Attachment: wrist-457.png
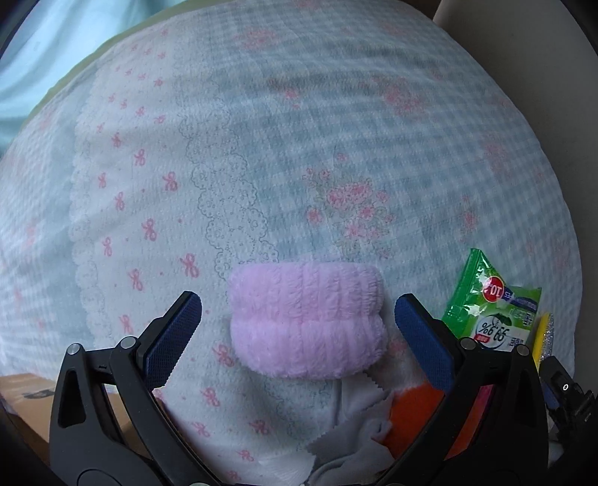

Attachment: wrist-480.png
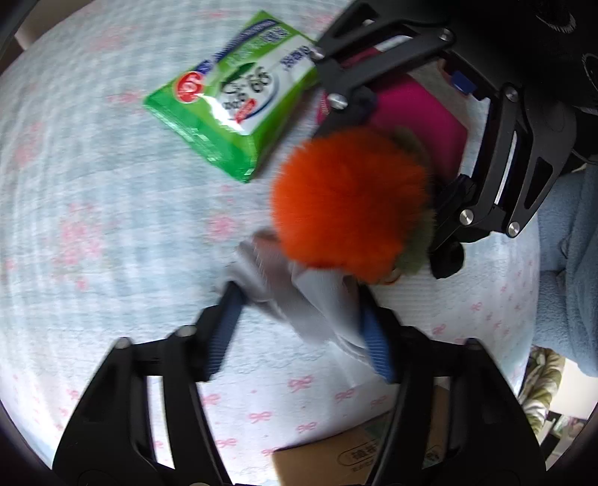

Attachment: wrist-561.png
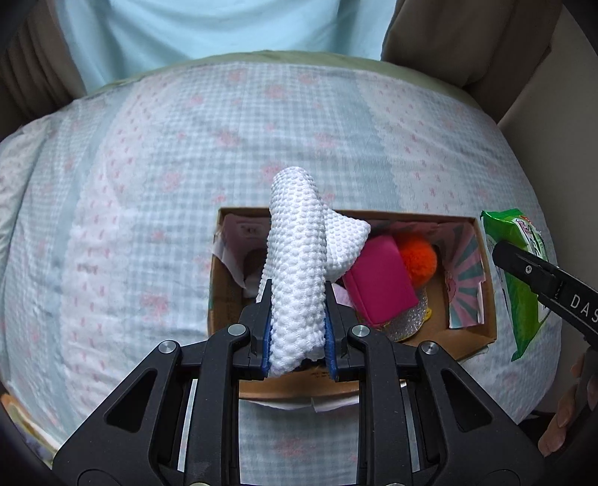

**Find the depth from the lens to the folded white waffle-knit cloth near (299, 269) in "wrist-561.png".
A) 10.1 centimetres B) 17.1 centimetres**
A) 10.1 centimetres

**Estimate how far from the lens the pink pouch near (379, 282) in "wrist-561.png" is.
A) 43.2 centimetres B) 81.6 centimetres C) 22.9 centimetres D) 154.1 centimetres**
C) 22.9 centimetres

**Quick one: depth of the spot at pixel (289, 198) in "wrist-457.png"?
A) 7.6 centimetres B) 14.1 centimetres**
B) 14.1 centimetres

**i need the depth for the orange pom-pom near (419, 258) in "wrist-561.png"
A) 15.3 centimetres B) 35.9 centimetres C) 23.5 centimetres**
C) 23.5 centimetres

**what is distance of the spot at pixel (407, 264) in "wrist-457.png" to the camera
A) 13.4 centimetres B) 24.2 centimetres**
A) 13.4 centimetres

